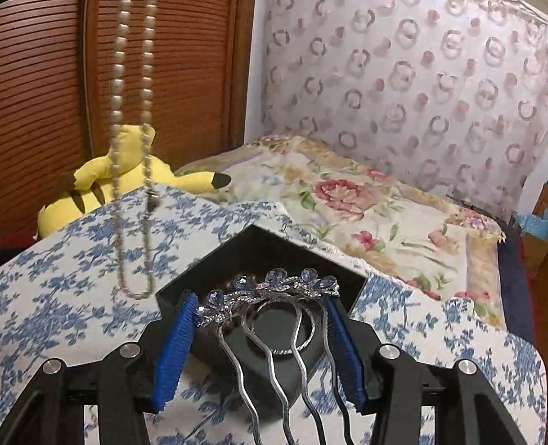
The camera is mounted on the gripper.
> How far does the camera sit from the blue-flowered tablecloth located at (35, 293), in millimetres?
Roughly 226mm
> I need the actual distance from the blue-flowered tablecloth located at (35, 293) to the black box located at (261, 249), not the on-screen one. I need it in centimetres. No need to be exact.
Roughly 27cm
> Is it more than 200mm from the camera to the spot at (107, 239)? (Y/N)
Y
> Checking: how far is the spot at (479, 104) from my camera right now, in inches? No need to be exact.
Roughly 54in
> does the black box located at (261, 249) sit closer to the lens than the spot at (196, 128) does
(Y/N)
Y
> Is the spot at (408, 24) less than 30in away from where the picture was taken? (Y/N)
N
